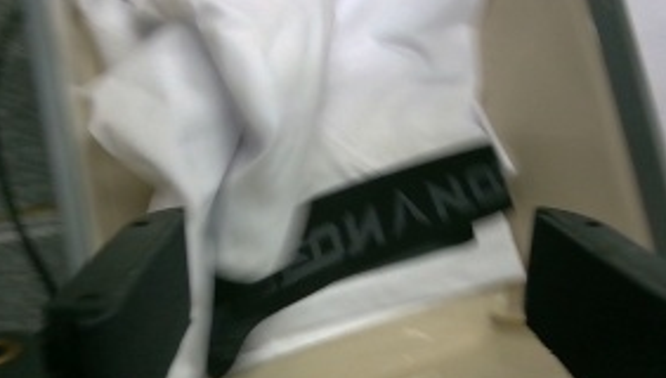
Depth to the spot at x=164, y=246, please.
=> 82 mm
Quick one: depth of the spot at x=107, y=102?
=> 149 mm
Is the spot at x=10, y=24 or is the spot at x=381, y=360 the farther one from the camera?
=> the spot at x=10, y=24
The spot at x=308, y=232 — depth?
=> 188 mm
